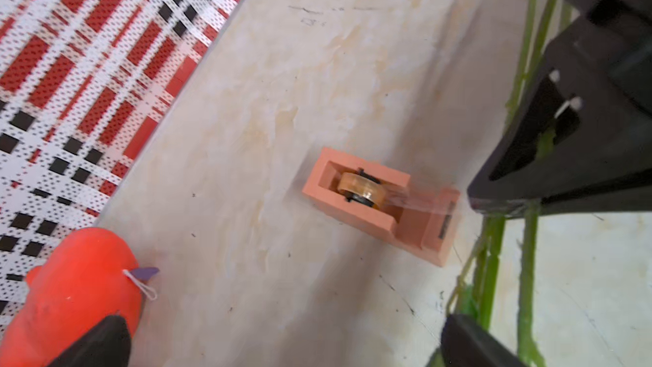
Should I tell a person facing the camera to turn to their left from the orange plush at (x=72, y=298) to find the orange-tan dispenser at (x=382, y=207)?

yes

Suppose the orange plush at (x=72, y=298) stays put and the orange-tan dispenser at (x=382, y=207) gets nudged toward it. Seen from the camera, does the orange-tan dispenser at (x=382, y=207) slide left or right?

left

